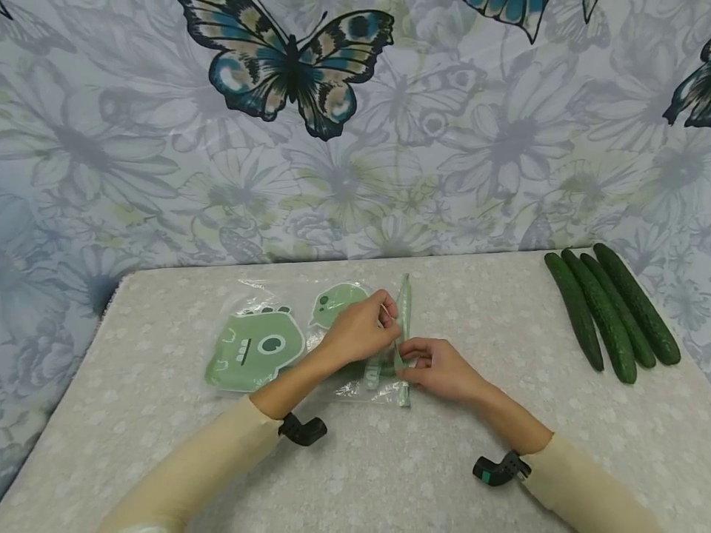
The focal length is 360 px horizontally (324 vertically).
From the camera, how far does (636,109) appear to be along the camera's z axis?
1.482 ft

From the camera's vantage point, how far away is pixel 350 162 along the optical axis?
1.798 feet

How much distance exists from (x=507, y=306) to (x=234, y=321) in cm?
48.5

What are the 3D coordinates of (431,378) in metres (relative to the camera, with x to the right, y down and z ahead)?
(0.104, 0.172, 0.480)

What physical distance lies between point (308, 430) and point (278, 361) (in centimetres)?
15.4

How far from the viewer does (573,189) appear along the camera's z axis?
1.920 feet

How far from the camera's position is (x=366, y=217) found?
0.647 metres

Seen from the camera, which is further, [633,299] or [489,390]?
[633,299]

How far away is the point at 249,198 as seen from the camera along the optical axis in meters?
0.612

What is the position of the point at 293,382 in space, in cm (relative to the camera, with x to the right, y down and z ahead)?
(-7.2, 15.3, 43.3)

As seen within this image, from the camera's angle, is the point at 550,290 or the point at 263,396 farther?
the point at 550,290

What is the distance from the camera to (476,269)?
69.2cm

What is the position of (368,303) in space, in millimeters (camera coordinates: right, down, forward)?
(18, 59, 508)

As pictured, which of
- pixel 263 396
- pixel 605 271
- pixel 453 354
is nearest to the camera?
pixel 263 396

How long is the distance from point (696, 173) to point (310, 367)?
720mm

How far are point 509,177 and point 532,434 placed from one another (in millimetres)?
422

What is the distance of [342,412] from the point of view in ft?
1.763

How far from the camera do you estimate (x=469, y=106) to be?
0.451 m

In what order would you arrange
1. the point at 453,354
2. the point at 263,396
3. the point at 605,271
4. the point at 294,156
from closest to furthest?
1. the point at 263,396
2. the point at 453,354
3. the point at 294,156
4. the point at 605,271

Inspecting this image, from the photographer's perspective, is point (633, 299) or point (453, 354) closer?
point (453, 354)

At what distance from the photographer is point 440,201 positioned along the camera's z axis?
2.005ft

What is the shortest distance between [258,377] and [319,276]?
0.757 feet

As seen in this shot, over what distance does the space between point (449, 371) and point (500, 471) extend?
0.465 ft
